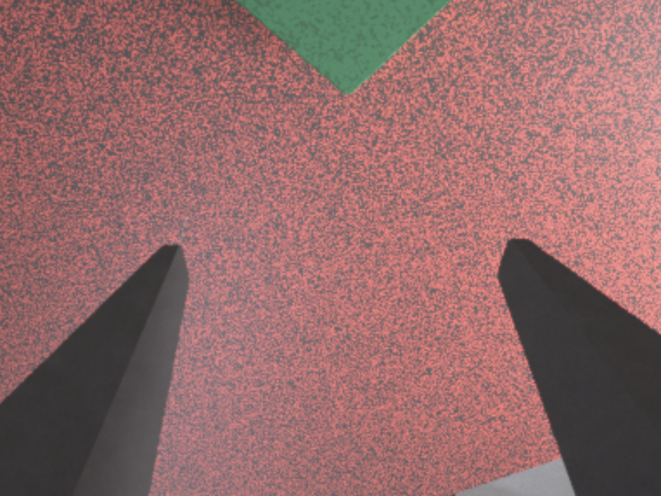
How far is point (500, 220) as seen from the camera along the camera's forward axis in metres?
0.30

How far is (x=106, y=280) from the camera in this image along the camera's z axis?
32.4 centimetres

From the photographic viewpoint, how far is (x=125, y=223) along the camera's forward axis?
11.22 inches

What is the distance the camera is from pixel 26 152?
24.1 cm

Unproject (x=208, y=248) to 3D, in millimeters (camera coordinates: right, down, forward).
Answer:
(-84, -2, 306)

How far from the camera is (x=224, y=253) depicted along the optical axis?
1.020ft

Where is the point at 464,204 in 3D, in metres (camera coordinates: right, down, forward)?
(0.084, -0.029, 0.293)

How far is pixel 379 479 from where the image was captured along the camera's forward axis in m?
0.65

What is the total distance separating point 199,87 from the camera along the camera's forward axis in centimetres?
22.1

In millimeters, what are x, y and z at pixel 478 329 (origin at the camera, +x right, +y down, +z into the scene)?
(122, 65, 398)

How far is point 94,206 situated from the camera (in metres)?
0.27

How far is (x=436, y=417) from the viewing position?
0.52 m
